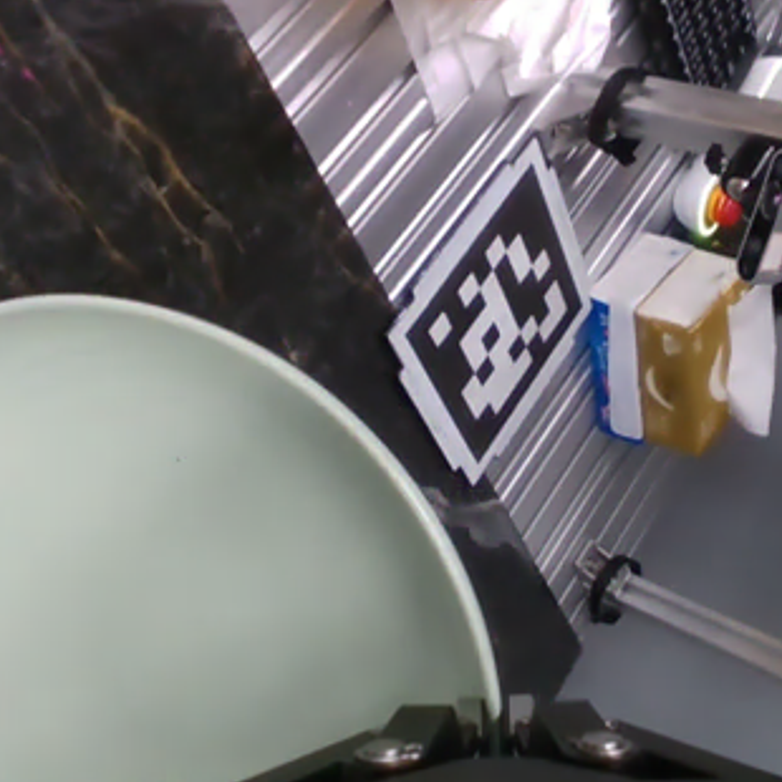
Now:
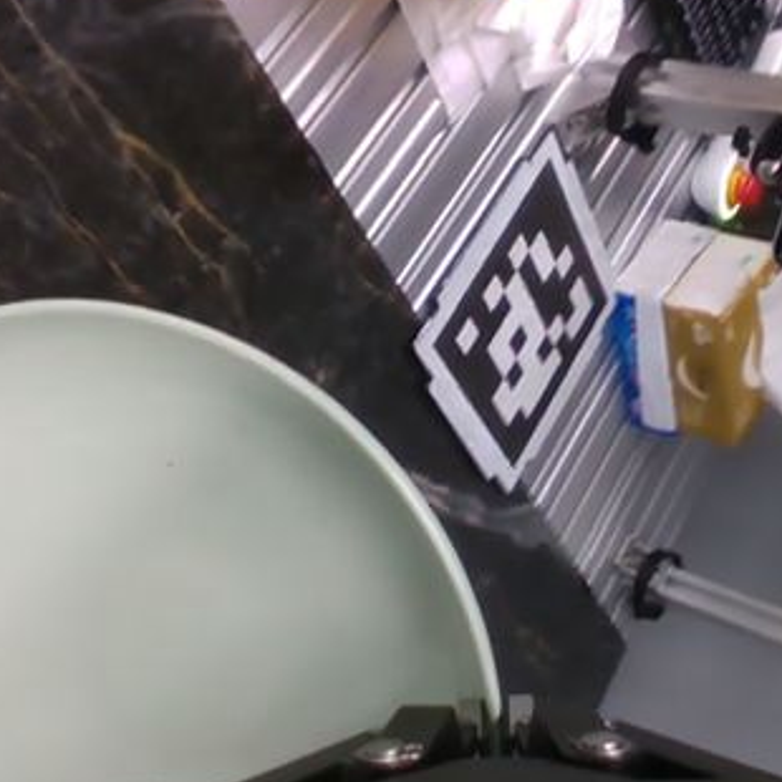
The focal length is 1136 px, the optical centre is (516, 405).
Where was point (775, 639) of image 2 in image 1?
[727, 647]
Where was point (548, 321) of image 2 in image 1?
[521, 321]
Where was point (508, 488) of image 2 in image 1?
[472, 481]
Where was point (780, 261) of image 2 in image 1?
[744, 275]
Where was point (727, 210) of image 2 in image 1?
[706, 228]
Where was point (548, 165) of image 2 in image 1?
[530, 170]
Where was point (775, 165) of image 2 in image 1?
[744, 182]
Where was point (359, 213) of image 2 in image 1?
[341, 201]
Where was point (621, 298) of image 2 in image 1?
[596, 305]
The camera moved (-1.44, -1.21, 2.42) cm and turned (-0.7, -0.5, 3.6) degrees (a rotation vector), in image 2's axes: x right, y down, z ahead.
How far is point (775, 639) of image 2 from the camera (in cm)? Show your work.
In image 1: (727, 647)
Lens distortion: small
Without the rotation = (727, 647) rotated by (0.7, 0.5, -3.6) degrees = (751, 619)
Disparity in x = 751 - 775 = -24 px
Pixels from centre = 751 - 516 = 235 px
Depth = (focal length * move right - pixels from centre * move ahead) / disparity = (1136 * (-1.44) - 235 * 2.42) / (-24) = (-1635.84 - 568.7) / (-24) = -2204.54 / (-24) = 91.9 cm
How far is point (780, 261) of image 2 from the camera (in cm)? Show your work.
In image 1: (744, 275)
Lens distortion: small
Without the rotation = (744, 275) rotated by (0.7, 0.5, -3.6) degrees = (746, 246)
Disparity in x = 746 - 780 = -34 px
Pixels from centre = 746 - 516 = 230 px
Depth = (focal length * move right - pixels from centre * move ahead) / disparity = (1136 * (-1.44) - 230 * 2.42) / (-34) = (-1635.84 - 556.6) / (-34) = -2192.44 / (-34) = 64.5 cm
